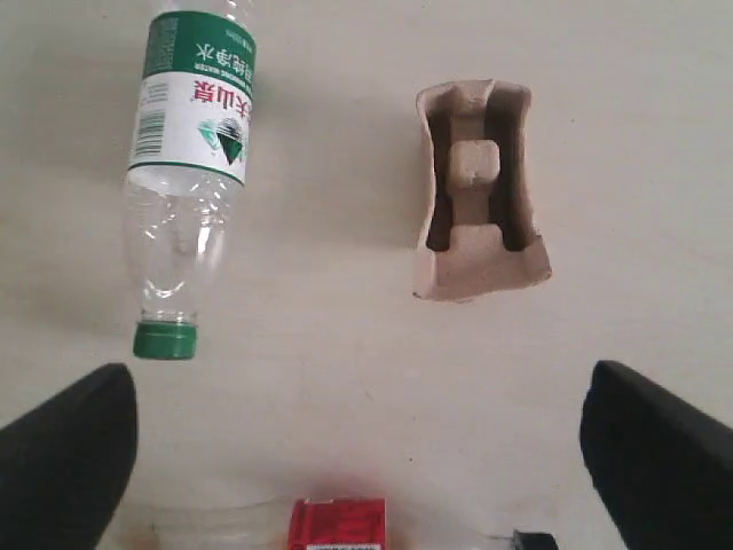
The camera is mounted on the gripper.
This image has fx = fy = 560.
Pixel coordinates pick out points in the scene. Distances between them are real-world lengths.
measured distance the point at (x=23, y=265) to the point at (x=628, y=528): 364 millimetres
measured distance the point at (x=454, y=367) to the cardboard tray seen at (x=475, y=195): 100 millimetres
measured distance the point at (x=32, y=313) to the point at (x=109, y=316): 48 millimetres
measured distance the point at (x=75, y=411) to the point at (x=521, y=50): 348 millimetres
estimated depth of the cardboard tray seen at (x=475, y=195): 308 millimetres
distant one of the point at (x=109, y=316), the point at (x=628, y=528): the point at (x=109, y=316)
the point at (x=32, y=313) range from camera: 348 millimetres
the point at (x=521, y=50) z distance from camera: 368 millimetres
